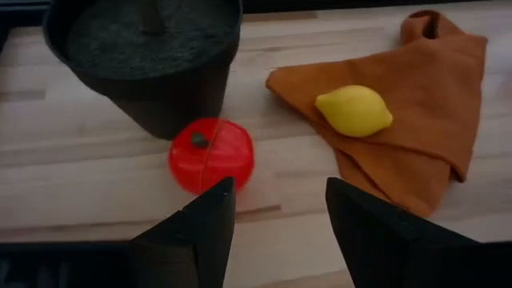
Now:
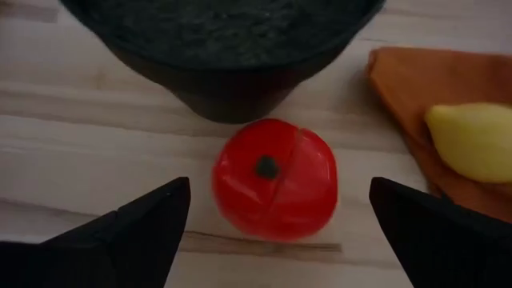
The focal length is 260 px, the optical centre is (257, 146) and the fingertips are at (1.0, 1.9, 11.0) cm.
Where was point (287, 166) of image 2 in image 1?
[215, 140]
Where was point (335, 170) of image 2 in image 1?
[250, 140]
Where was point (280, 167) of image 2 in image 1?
[210, 141]
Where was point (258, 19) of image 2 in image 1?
[175, 58]
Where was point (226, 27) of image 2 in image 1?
[157, 65]
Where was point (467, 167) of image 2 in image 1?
[347, 128]
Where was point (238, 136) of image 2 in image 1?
[183, 133]
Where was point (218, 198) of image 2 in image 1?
[178, 181]
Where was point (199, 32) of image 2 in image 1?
[142, 69]
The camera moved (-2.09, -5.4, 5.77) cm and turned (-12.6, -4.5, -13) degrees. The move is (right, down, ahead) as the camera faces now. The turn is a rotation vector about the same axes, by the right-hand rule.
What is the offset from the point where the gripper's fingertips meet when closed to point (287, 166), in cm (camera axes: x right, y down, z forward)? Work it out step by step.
In image 1: (215, 140)
Lens distortion: small
With the camera's turn undone = (215, 140) rotated by (12.6, 4.5, 13) degrees = (244, 75)
Parallax in y = 75 - 166 = -91 px
Pixels from centre = 75 - 146 = -71 px
Depth = (focal length × move down - pixels from centre × move ahead) / parallax = (260 × (-5.4) - (-71) × 5.77) / (-91) = (-1404 - (-409.67)) / (-91) = -994.33 / (-91) = 10.9 cm
Right of the camera = (x - centre x) × depth / focal length = (287 - 257) × 10.9 / 260 = 1.3 cm
Down from the camera = (y - centre y) × depth / focal length = (166 - 146) × 10.9 / 260 = 0.8 cm
From the fingertips = (right, down, depth) - fingertips = (1.3, 0.8, 10.9) - (1.0, 1.9, 11.0) = (0.3, -1.1, -0.1) cm
Between the fingers? maybe
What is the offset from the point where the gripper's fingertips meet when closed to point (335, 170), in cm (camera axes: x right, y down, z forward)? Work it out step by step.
In image 1: (250, 140)
Lens distortion: small
With the camera's turn undone = (250, 140) rotated by (12.6, 4.5, 13) degrees = (279, 83)
Parallax in y = 83 - 170 = -87 px
Pixels from centre = 83 - 146 = -63 px
Depth = (focal length × move down - pixels from centre × move ahead) / parallax = (260 × (-5.4) - (-63) × 5.77) / (-87) = (-1404 - (-363.51)) / (-87) = -1040.49 / (-87) = 12.0 cm
Right of the camera = (x - centre x) × depth / focal length = (335 - 257) × 12.0 / 260 = 3.6 cm
Down from the camera = (y - centre y) × depth / focal length = (170 - 146) × 12.0 / 260 = 1.1 cm
From the fingertips = (right, down, depth) - fingertips = (3.6, 1.1, 12.0) - (1.0, 1.9, 11.0) = (2.6, -0.8, 1.0) cm
Between the fingers? maybe
